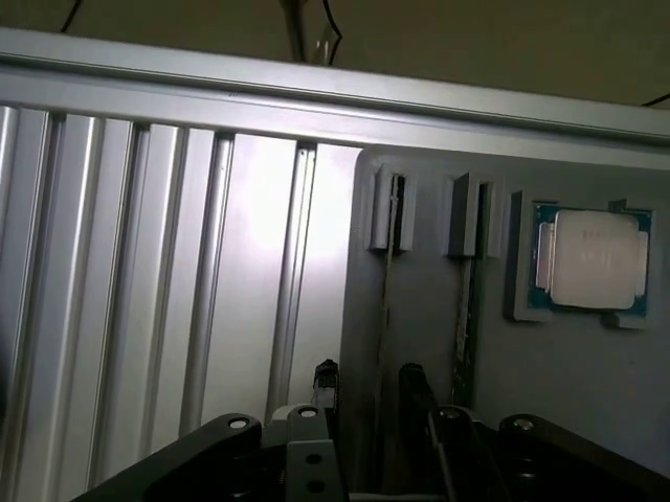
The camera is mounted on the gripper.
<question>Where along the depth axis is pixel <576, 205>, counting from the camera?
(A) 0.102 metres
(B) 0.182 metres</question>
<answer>(B) 0.182 metres</answer>
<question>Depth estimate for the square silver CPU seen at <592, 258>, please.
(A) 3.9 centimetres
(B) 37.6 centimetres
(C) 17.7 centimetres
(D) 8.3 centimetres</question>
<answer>(C) 17.7 centimetres</answer>
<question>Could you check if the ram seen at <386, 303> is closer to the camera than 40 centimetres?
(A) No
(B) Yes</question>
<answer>(B) Yes</answer>
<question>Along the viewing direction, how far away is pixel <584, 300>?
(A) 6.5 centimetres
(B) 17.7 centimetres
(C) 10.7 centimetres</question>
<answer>(B) 17.7 centimetres</answer>
